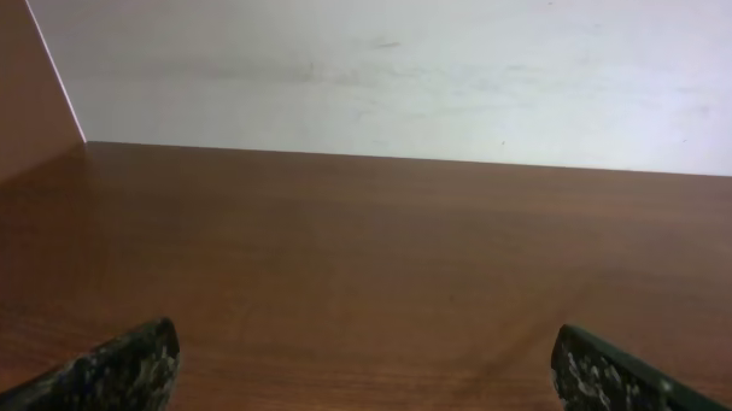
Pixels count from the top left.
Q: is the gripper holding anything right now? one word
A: No
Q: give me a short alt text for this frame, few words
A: Gripper fingers facing a bare brown surface
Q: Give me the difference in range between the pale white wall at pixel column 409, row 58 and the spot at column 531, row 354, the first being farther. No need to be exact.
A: 0.25 m
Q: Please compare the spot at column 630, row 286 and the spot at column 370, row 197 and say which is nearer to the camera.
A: the spot at column 630, row 286
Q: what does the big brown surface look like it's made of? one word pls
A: Wood
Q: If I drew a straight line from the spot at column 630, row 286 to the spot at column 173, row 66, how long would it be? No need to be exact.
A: 0.67 m
